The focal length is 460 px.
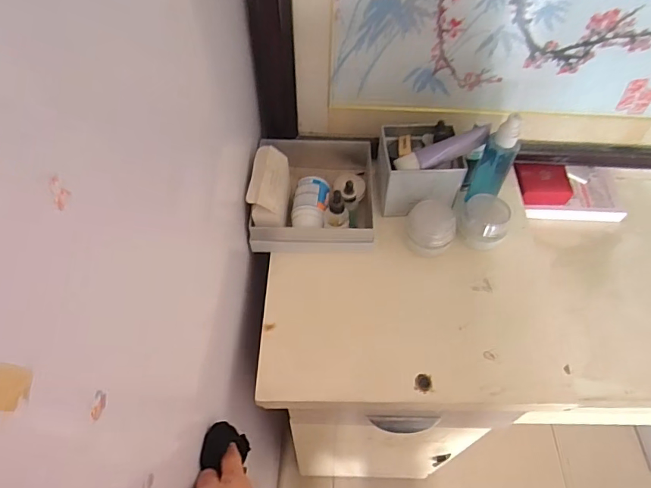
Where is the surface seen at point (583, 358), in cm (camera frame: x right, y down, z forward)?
(35.2, 15.6, 60.8)

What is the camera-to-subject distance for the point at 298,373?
0.553 m

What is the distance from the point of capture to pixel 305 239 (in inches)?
24.63

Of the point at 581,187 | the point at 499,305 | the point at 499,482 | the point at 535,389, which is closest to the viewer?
the point at 535,389

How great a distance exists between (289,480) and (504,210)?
0.943 meters

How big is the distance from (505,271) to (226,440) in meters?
0.414

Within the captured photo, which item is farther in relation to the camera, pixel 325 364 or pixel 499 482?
pixel 499 482

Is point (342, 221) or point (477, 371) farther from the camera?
point (342, 221)

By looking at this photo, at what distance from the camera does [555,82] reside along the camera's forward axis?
0.613m

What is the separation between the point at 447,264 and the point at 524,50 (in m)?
0.296

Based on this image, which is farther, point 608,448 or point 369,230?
point 608,448

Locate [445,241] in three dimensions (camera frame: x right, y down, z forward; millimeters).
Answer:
(165, -4, 622)

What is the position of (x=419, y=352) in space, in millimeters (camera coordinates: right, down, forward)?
(115, 132, 554)

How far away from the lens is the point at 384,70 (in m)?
0.615

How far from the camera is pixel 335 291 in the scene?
24.54 inches

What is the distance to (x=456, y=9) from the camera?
54.4cm

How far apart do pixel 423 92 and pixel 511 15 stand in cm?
14.5

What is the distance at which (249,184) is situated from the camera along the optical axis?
0.595 metres

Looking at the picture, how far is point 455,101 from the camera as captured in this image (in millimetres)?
645

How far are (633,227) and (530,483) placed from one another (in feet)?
2.521

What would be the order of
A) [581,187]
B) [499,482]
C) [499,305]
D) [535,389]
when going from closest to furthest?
[535,389] → [499,305] → [581,187] → [499,482]

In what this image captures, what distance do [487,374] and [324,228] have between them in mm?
275

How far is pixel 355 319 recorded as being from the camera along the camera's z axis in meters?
0.595
